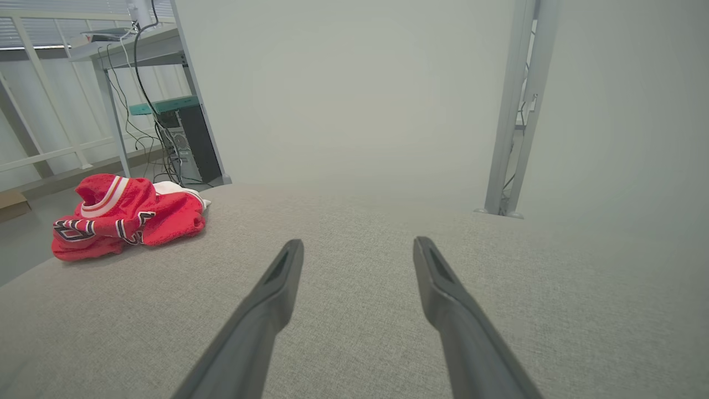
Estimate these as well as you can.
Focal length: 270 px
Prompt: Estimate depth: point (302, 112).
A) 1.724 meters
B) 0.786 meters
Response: B

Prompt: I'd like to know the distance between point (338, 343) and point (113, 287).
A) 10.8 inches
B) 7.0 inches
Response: A

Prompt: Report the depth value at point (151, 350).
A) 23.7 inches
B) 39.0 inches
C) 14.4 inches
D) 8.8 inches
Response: D

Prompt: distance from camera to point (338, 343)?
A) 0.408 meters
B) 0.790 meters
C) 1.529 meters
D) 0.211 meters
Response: D

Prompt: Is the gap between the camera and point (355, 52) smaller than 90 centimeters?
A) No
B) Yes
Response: B

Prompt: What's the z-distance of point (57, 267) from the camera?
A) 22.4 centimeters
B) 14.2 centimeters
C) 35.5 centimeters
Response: C

